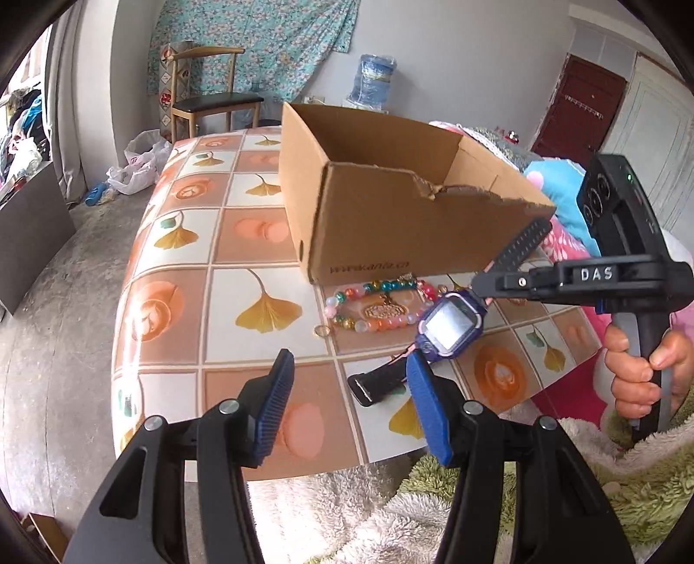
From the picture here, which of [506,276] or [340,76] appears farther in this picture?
[340,76]

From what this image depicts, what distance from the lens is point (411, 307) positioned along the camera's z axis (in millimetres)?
236

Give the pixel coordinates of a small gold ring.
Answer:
(322, 331)

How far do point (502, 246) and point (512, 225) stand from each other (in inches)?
1.33

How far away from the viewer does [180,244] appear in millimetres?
220

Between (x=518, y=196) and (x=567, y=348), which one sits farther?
(x=518, y=196)

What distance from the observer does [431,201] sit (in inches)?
7.21

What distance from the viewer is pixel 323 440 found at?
146 mm

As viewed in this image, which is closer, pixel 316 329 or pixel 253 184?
pixel 316 329

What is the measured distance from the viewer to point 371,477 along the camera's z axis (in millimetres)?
146

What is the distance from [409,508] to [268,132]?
2.077ft

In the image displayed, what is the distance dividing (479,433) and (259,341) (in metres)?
0.155

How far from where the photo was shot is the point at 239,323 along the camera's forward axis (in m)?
0.186

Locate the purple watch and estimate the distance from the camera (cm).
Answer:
[451,326], 19.1 cm

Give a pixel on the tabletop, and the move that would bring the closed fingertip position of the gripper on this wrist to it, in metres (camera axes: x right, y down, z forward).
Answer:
(182, 304), offset (-0.130, -0.025, 0.052)

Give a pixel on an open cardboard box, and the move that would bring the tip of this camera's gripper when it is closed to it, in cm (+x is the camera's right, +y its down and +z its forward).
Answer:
(391, 204), offset (3.1, -9.5, 4.5)

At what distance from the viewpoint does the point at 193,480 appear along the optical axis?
10.7cm

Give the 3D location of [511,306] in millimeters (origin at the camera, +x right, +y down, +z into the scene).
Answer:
(192, 18, 270)

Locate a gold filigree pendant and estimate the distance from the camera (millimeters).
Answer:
[384, 310], 226 millimeters

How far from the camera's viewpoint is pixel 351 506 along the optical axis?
0.129 meters

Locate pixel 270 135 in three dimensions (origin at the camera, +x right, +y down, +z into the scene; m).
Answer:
(-0.158, -0.320, 0.461)

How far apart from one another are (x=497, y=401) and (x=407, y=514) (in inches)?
4.63
